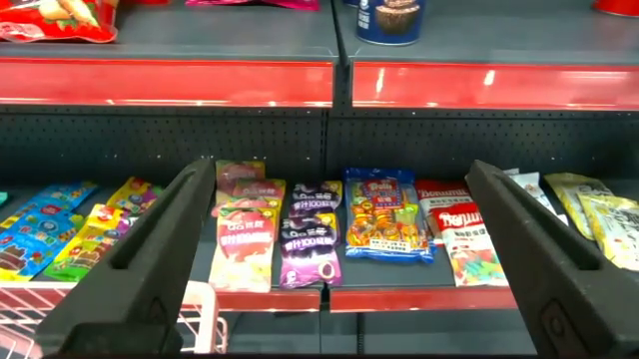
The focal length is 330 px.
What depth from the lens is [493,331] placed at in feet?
3.065

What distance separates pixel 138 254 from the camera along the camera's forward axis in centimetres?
7.9

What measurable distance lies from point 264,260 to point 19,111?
22.45 inches

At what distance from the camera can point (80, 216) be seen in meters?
0.696

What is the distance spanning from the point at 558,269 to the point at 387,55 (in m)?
0.249

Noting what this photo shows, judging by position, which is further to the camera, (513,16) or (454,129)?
(454,129)

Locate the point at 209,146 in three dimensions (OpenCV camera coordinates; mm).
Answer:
(-240, -86, 704)

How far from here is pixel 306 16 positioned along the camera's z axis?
38.2cm

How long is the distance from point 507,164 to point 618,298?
806 mm

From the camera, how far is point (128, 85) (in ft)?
0.937

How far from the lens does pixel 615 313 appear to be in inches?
2.66

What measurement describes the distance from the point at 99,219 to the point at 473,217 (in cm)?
76.6

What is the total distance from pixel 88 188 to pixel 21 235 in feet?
0.486

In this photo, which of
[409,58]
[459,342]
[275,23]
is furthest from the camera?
[459,342]

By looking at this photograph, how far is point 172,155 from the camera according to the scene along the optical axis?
0.719 meters

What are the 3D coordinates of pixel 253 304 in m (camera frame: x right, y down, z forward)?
(-0.116, 0.210, 0.570)

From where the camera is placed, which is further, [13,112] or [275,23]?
[13,112]

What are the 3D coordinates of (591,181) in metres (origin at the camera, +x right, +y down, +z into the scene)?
(0.655, -0.010, 0.775)

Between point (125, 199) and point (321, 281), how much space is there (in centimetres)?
47.8

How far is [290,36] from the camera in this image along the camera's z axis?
32.2 centimetres

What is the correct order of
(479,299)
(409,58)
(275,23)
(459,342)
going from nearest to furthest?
1. (409,58)
2. (275,23)
3. (479,299)
4. (459,342)

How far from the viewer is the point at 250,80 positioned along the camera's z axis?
0.284 meters
